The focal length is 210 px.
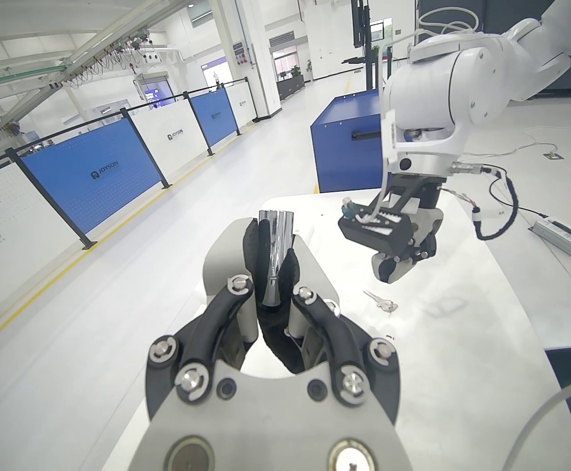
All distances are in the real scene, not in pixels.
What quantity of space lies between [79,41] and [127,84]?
52.53 inches

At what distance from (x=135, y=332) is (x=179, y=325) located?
1.005ft

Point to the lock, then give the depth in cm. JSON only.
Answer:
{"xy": [278, 231], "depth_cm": 11.0}

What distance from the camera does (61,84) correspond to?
446.5 cm

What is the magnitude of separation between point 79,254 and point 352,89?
6730mm

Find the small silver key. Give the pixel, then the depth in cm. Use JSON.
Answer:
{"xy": [382, 303], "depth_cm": 38.1}

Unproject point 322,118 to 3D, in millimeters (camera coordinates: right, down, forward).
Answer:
(182, -448, 781)

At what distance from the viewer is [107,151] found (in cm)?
260.7

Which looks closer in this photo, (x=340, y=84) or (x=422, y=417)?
(x=422, y=417)

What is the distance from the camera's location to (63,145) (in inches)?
86.18

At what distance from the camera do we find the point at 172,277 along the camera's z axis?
1605mm

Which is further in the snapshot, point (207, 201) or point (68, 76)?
point (68, 76)

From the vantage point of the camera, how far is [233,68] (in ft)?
17.18

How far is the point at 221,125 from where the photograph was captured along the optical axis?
4.67 metres

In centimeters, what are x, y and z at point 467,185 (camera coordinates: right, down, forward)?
(149.4, -41.4, 156.5)

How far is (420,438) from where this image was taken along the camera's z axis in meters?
0.23

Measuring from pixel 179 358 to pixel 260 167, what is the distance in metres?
3.12

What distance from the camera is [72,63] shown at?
14.767 feet

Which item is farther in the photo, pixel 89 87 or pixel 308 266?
pixel 89 87
